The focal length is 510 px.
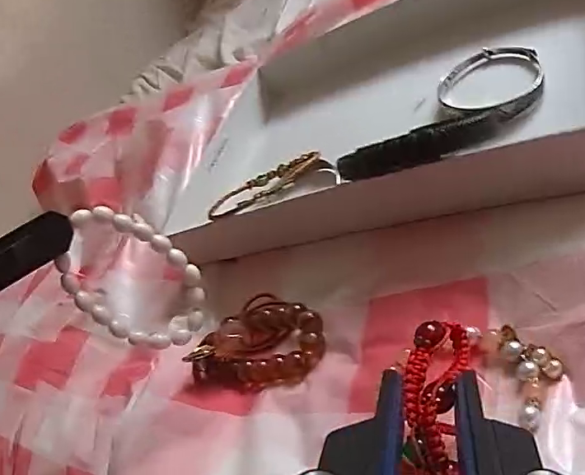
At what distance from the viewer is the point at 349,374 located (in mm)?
203

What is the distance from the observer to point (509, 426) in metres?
0.09

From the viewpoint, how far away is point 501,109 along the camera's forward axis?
0.753ft

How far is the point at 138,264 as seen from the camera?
0.42 m

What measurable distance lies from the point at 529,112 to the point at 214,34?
70.7cm

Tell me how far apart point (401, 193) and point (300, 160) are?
0.13 metres

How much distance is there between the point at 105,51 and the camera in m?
0.95

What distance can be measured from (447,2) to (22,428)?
44.6 cm

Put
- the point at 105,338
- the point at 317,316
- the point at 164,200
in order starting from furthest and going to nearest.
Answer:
the point at 164,200 → the point at 105,338 → the point at 317,316

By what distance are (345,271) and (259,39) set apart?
0.56 m

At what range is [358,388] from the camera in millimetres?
195

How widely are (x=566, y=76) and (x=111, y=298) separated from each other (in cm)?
36.2

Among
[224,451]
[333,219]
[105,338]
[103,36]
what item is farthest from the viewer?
[103,36]

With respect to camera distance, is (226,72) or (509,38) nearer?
(509,38)

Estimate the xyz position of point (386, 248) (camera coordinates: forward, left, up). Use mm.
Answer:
(237, -44, -5)

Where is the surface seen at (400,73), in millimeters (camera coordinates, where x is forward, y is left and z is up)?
(331, -69, 113)

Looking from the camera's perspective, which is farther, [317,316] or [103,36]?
[103,36]

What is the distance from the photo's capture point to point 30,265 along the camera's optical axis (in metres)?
0.19

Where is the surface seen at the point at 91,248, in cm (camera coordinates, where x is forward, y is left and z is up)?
(55.5, 23.5, -0.9)

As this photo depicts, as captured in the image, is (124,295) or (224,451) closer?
(224,451)

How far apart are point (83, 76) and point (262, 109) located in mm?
664

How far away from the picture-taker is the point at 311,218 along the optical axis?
263 millimetres

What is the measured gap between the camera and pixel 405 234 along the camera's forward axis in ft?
0.77
